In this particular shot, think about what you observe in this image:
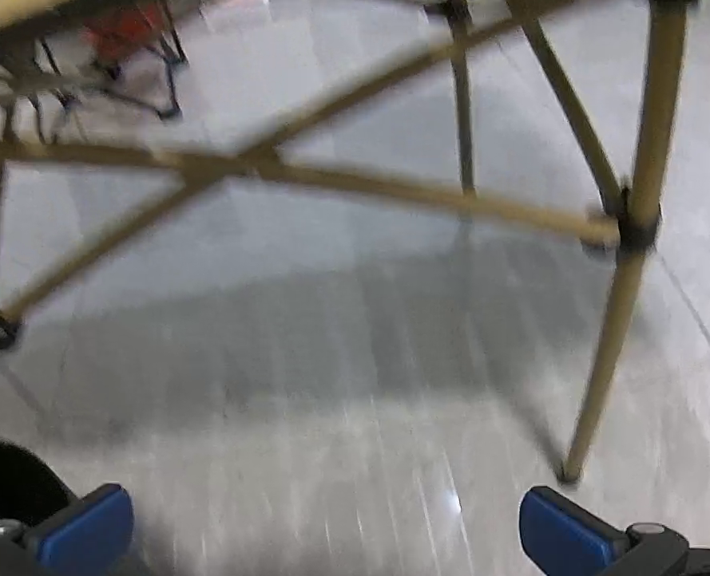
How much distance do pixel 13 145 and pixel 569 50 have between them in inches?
49.97

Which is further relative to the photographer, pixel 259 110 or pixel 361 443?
pixel 259 110

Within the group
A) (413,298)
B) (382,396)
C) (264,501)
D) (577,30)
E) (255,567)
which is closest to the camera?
(255,567)

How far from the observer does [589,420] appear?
0.448 m

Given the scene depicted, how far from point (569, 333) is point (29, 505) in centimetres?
57.7

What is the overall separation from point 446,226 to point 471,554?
459 mm

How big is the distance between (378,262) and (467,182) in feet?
0.553

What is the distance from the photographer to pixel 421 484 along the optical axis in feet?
1.810

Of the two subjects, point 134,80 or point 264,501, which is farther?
point 134,80

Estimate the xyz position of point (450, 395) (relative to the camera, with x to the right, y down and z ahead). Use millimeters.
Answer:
(102, 113, 621)

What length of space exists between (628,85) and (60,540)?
1.255m

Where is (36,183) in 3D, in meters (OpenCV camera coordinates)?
(-0.648, -0.231, 1.084)

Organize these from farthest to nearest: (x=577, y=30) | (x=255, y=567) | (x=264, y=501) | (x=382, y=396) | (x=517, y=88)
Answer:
(x=577, y=30) → (x=517, y=88) → (x=382, y=396) → (x=264, y=501) → (x=255, y=567)

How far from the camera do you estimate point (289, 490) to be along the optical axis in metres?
0.563

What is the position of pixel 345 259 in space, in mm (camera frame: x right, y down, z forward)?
(-13, -38, 792)

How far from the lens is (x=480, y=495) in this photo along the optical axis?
1.755 feet

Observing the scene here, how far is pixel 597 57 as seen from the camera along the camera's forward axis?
1.179 metres

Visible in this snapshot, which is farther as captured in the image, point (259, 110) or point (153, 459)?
point (259, 110)

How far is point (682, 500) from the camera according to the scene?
49.7cm

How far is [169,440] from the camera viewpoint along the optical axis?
2.030 ft

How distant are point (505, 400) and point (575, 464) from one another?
0.121 metres

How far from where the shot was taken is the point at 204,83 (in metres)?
1.274

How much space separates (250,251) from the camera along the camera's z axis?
32.55 inches
